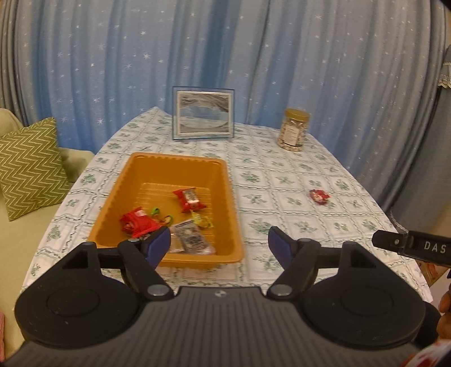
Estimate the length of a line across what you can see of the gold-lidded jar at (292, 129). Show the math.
Actual span: about 9.6 cm
Edge pixels: (280, 127), (306, 133)
Span in the image = sqrt((306 - 280)^2 + (133 - 127)^2) = 27 px
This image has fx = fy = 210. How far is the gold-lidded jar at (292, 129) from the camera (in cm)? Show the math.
Depth = focal length * actual span / span in the image = 210 * 9.6 / 27 = 74.7 cm
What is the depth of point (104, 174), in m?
0.468
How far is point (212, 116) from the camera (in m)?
0.688
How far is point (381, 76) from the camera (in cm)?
80.9
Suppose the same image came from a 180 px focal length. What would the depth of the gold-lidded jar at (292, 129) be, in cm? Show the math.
Depth = focal length * actual span / span in the image = 180 * 9.6 / 27 = 64.0 cm
